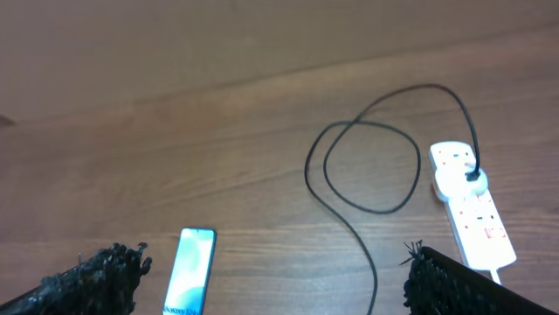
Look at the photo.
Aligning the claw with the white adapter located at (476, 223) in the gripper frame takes 0.298 meters to the right and 0.196 meters down.
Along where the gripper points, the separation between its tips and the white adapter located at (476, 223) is 0.272 meters.
